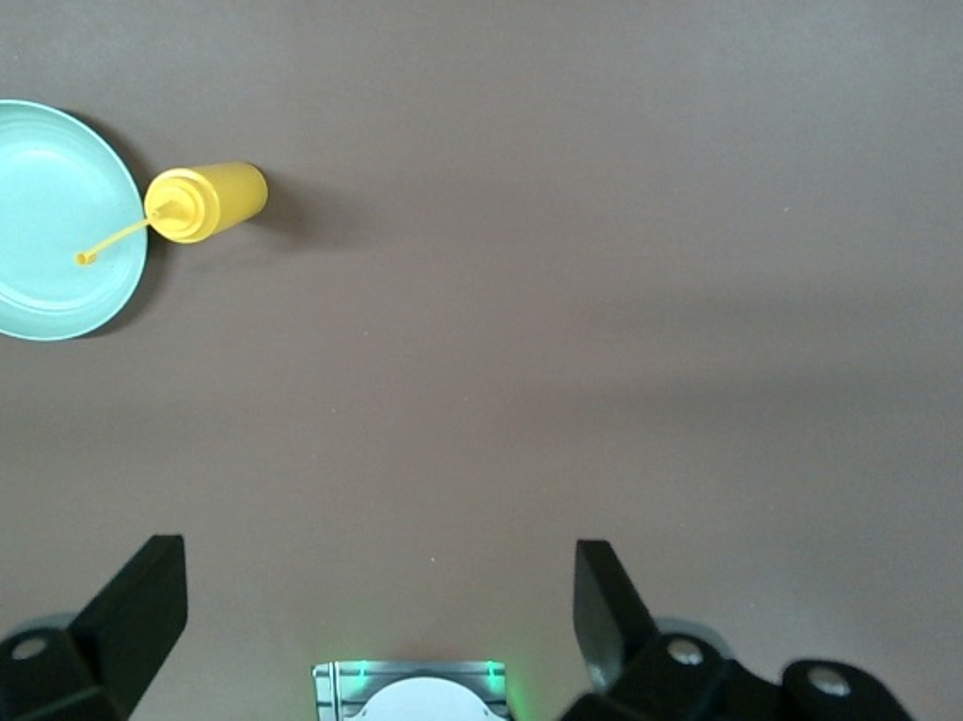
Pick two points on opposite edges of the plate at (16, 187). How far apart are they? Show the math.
Actual size ~ 19.6 cm
Opposite edges: (25, 102), (25, 337)
Size in the image = 337 - 102 = 235 px
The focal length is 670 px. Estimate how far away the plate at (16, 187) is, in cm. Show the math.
Depth = focal length * actual size / size in the image = 670 * 19.6 / 235 = 55.9 cm
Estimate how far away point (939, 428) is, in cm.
59.9
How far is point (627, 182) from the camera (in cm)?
54.9
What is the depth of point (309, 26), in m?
0.523
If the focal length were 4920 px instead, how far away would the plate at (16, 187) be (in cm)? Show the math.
Depth = focal length * actual size / size in the image = 4920 * 19.6 / 235 = 410.3 cm
